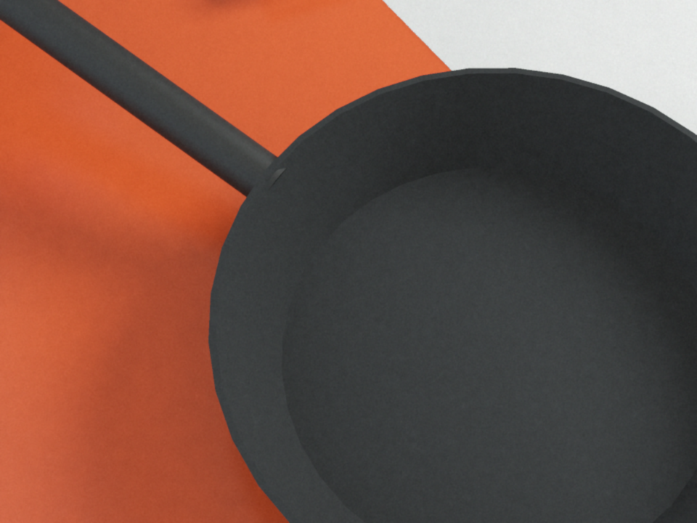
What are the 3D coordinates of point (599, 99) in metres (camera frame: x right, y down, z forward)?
(0.110, -0.071, 0.541)

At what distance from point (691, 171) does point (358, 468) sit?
0.19 metres

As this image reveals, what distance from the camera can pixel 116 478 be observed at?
50.8 cm

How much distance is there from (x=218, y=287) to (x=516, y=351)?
131mm

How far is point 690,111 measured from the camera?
58.8 cm

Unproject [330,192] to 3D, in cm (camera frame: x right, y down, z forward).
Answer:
(-0.8, -3.0, 54.7)

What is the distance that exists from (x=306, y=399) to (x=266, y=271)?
5.7 centimetres

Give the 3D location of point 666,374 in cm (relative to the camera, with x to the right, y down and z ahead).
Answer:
(13.5, 4.8, 52.3)

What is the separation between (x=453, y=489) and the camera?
1.643 ft

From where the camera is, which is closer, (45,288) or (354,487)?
(354,487)

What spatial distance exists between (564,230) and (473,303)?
56 mm

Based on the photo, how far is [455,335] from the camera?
1.743 feet

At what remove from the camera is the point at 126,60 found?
0.53 m

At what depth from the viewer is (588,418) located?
1.688 ft

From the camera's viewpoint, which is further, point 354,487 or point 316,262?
point 316,262

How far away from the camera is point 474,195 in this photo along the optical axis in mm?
563

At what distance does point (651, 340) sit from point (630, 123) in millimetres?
95

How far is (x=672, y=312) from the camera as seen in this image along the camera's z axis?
1.759ft

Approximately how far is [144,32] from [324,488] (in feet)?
0.82

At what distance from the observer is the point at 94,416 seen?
0.52 m

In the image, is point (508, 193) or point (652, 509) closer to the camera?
point (652, 509)
